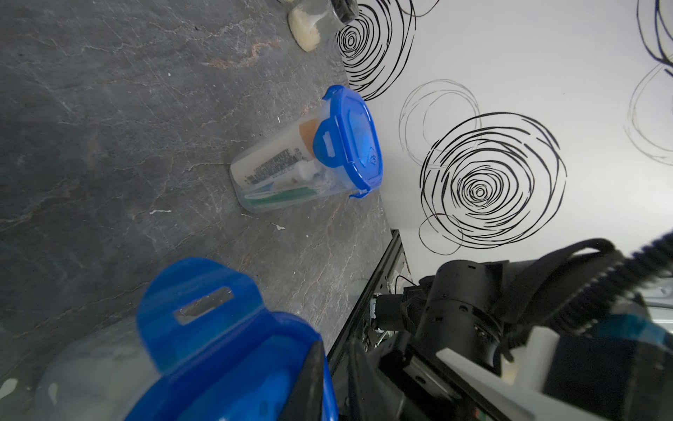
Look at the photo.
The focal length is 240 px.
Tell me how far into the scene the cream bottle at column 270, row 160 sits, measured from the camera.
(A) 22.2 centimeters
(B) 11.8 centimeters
(A)
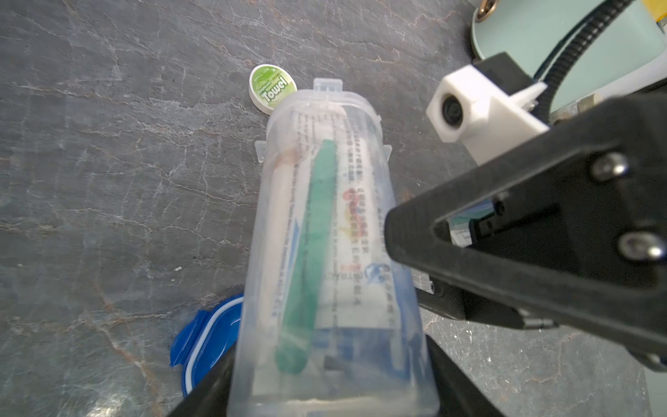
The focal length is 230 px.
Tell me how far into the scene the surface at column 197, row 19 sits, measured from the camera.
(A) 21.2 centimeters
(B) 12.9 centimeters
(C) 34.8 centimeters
(A)
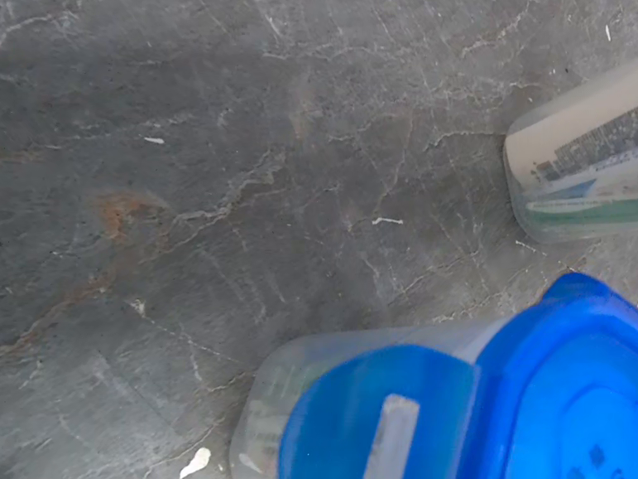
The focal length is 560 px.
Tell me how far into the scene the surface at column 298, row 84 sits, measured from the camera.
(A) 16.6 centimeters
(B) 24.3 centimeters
(B)
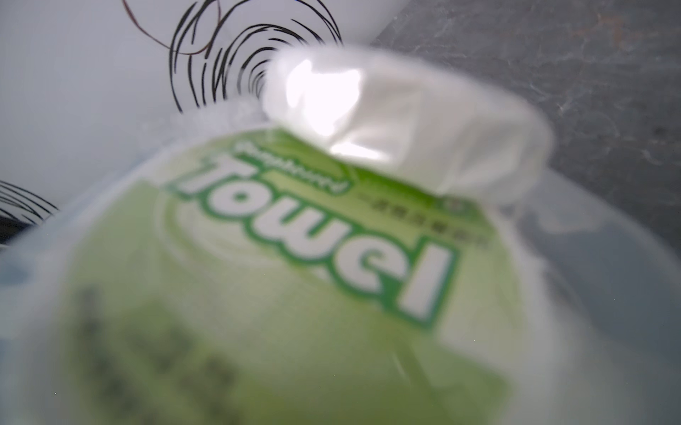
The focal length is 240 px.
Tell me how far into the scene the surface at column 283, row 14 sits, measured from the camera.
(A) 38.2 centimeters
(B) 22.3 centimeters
(A)
